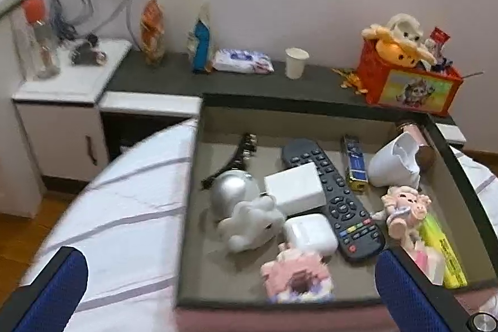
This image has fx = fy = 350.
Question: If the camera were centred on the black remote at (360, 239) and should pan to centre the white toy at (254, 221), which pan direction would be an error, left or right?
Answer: right

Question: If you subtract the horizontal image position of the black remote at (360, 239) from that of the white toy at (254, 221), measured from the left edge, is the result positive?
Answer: no

